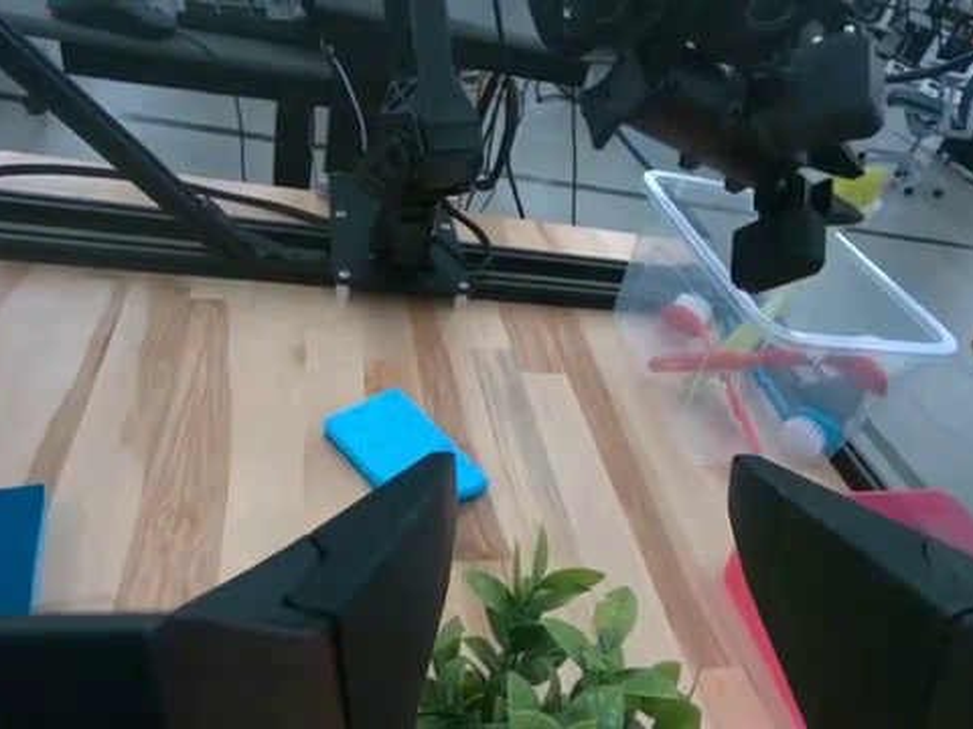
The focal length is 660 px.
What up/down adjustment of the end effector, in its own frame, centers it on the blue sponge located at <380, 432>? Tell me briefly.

Move 15.0 cm down.

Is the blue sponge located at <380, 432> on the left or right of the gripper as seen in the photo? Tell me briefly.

Left, no doubt.

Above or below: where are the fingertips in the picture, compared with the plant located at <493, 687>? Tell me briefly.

The fingertips appear above the plant located at <493, 687> in the picture.

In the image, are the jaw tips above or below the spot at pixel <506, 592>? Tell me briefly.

In the image, the jaw tips are above the spot at pixel <506, 592>.

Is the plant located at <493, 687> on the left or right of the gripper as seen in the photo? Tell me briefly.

Left, no doubt.

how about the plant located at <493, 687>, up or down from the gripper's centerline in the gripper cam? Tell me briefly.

That's a move down.

